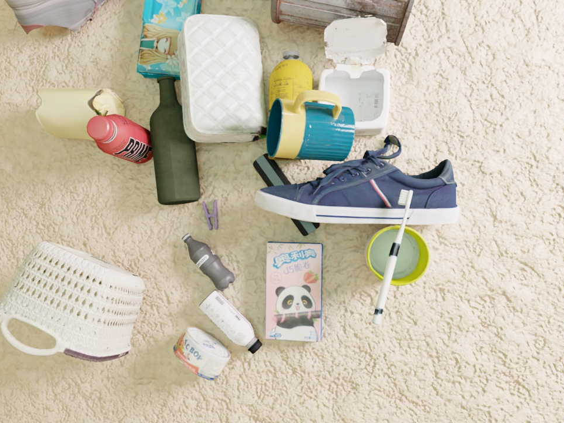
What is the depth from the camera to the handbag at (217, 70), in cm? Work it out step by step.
Edges: (217, 14), (226, 142)
True size across the line of sight ≈ 20.4 cm
Size in the image = √((226 − 217)² + (142 − 14)²) = 128 px
Focal length ≈ 540 px
Depth = focal length × true size ÷ size in the image = 540 × 20.4 ÷ 128 = 86.1 cm
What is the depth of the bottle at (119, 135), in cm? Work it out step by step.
Edges: (86, 125), (152, 148)
True size across the line of sight ≈ 10.9 cm
Size in the image = √((152 − 86)² + (148 − 125)²) = 70 px
Depth = focal length × true size ÷ size in the image = 540 × 10.9 ÷ 70 = 84.1 cm
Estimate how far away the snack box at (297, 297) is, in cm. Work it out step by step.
Edges: (294, 242), (293, 340)
True size across the line of sight ≈ 15.4 cm
Size in the image = √((294 − 293)² + (340 − 242)²) = 98 px
Depth = focal length × true size ÷ size in the image = 540 × 15.4 ÷ 98 = 84.9 cm
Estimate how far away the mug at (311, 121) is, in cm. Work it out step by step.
Edges: (267, 125), (355, 126)
True size across the line of sight ≈ 12.3 cm
Size in the image = √((355 − 267)² + (126 − 125)²) = 88 px
Depth = focal length × true size ÷ size in the image = 540 × 12.3 ÷ 88 = 75.5 cm
